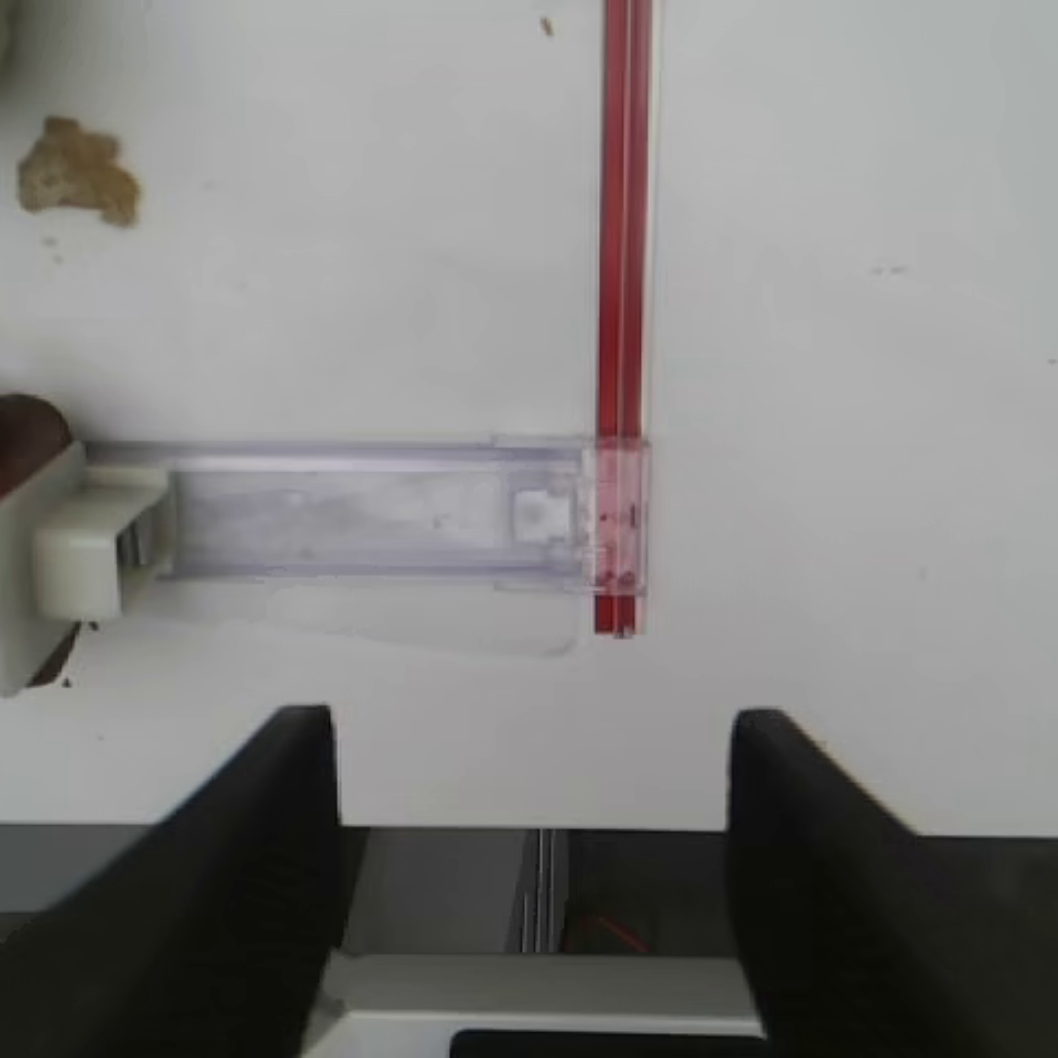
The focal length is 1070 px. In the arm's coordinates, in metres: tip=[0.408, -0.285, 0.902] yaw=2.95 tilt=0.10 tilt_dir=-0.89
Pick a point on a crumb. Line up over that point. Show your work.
Crumb: pixel (71, 166)
Where the gripper would land: (575, 453)
Gap right in the picture ~ -0.110 m
Gap up in the picture ~ 0.063 m
Picture right, in the arm's axes = (cos(yaw), sin(yaw)) = (cos(2.95), sin(2.95)) = (-0.982, 0.190)
Picture up, in the arm's axes = (-sin(yaw), cos(yaw)) = (-0.190, -0.982)
Move = gap right * picture right + gap up * picture up = -0.110 * (-0.982, 0.190) + 0.063 * (-0.190, -0.982) = (0.096, -0.083) m
Target = tip + move = (0.408, -0.285) + (0.096, -0.083) = (0.504, -0.368) m
Distance to move = sqrt(0.096**2 + (-0.083)**2) = 0.127 m
Lined up already (within 0.02 m)? 0.127 >= 0.02, so no
